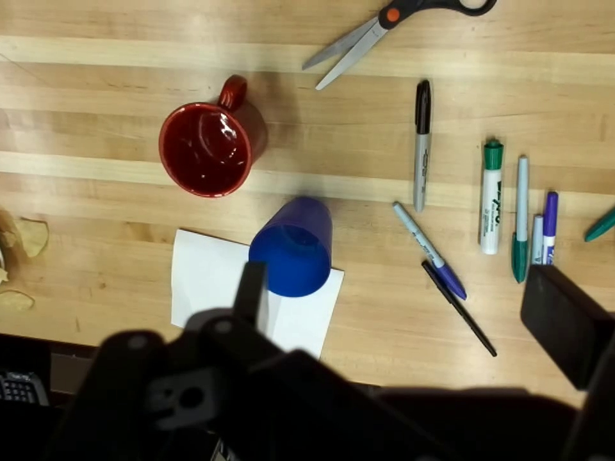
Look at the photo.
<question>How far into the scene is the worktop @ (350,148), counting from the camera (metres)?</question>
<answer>0.496</answer>
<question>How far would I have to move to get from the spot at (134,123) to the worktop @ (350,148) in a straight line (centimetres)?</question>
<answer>24.4</answer>
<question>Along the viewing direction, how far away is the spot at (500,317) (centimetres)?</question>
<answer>54.0</answer>
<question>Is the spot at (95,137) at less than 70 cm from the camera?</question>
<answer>Yes.</answer>
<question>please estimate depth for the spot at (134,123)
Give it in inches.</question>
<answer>20.8</answer>
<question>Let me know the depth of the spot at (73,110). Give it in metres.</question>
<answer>0.534</answer>
